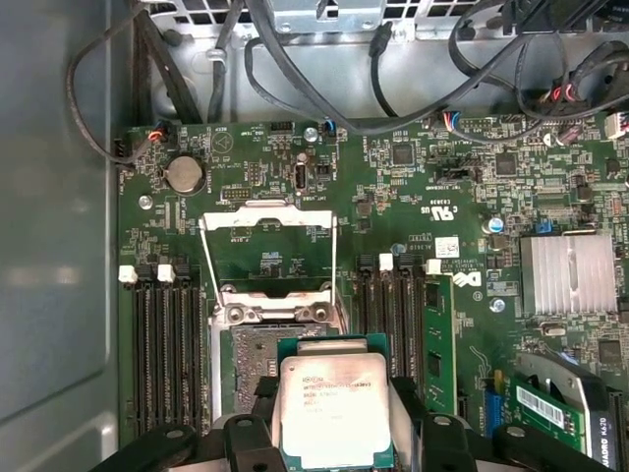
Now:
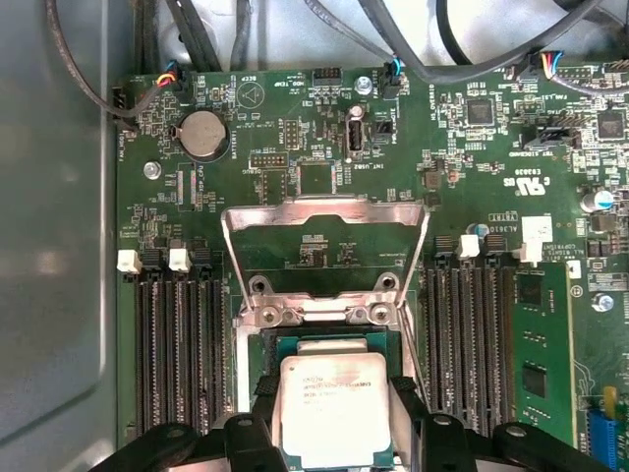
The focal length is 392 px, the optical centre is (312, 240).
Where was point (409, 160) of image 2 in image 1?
[346, 193]
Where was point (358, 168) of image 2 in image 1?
[306, 200]
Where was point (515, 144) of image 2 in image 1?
[430, 179]
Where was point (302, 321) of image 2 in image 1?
[261, 319]
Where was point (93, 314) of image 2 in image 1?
[100, 314]
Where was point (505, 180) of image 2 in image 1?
[422, 208]
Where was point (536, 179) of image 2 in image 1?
[446, 207]
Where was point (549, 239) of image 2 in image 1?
[457, 255]
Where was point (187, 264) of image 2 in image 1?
[171, 276]
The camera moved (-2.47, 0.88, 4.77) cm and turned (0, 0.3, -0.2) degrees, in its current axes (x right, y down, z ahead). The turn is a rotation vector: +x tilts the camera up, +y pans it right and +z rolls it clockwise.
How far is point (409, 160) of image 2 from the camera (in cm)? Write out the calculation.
Same point in image 1: (346, 193)
Lens distortion: small
Without the rotation = (346, 193) rotated by (0, -0.3, 0.2) degrees = (344, 193)
Shift in x = 344 - 409 = -65 px
Pixels from centre = 344 - 312 = 32 px
Depth = (focal length · move right - pixels from centre · move ahead) / shift = (392 · (-2.47) - 32 · 4.77) / (-65) = (-968.24 - 152.64) / (-65) = -1120.88 / (-65) = 17.2 cm
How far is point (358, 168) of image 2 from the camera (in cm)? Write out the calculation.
Same point in image 1: (306, 200)
Lens distortion: small
Without the rotation = (306, 200) rotated by (0, -0.3, 0.2) degrees = (304, 200)
Shift in x = 304 - 358 = -54 px
Pixels from centre = 304 - 312 = -8 px
Depth = (focal length · move right - pixels from centre · move ahead) / shift = (392 · (-2.47) - (-8) · 4.77) / (-54) = (-968.24 - (-38.16)) / (-54) = -930.08 / (-54) = 17.2 cm
